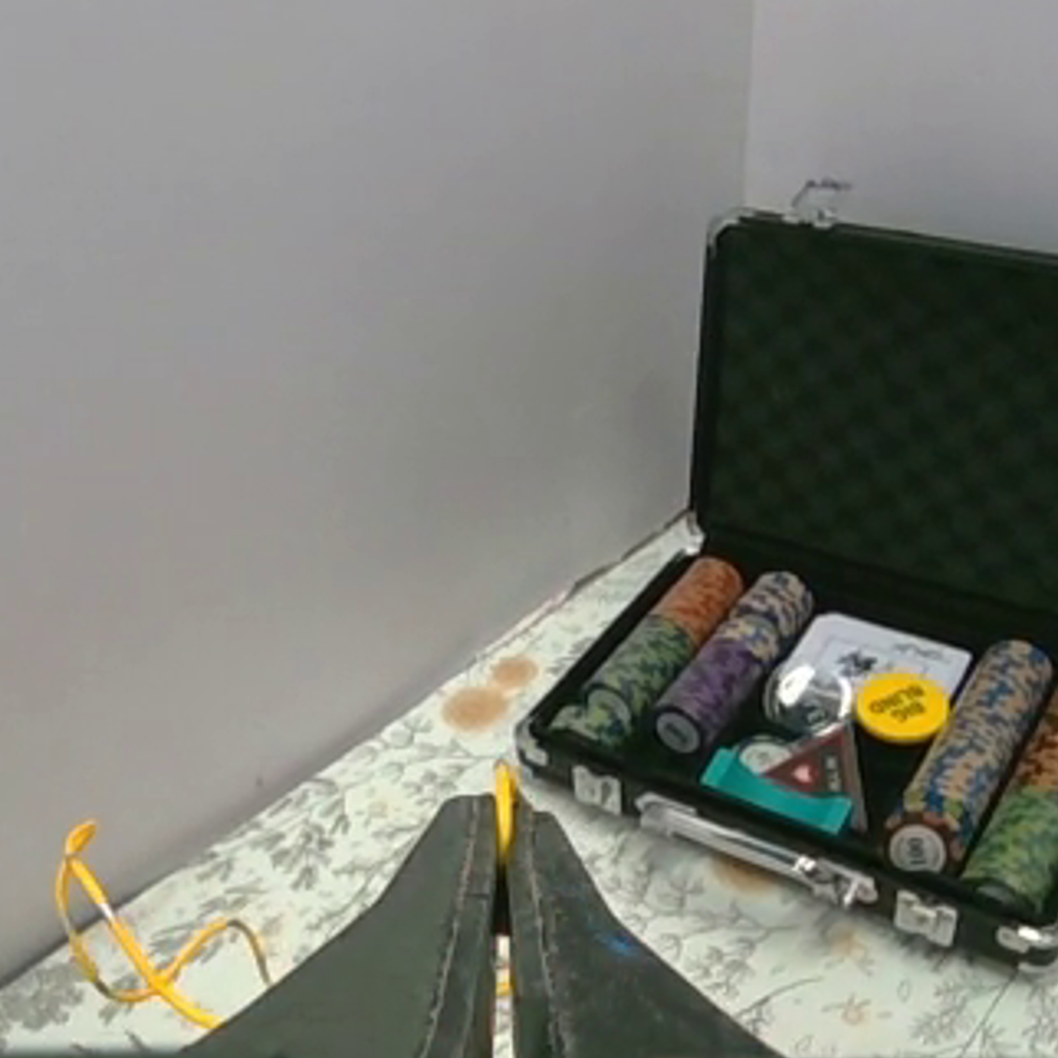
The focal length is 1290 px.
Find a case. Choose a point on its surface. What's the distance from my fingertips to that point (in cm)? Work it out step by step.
Where the fingertips would meet: at (504, 835), depth ~ 14.9 cm
Case: at (984, 438), depth ~ 70.9 cm
Forward = object depth - fingertip depth = 70.9 - 14.9 = 56.0 cm
Right of the fingertips ~ 25.9 cm
Down from the fingertips ~ -15.1 cm
Distance = sqrt(forward**2 + right**2 + down**2) = sqrt(56.0**2 + 25.9**2 + (-15.1)**2) = 63.5 cm
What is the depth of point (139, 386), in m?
0.580
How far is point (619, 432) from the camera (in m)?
0.853
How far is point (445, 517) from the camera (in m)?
0.762
